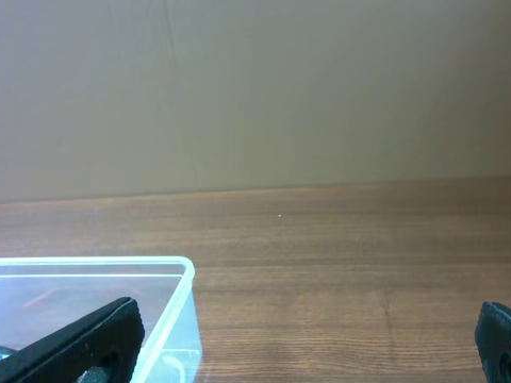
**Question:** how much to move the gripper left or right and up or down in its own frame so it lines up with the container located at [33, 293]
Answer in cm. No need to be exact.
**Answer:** 25 cm left; 14 cm down.

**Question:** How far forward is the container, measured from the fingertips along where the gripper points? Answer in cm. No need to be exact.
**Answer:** 17 cm.

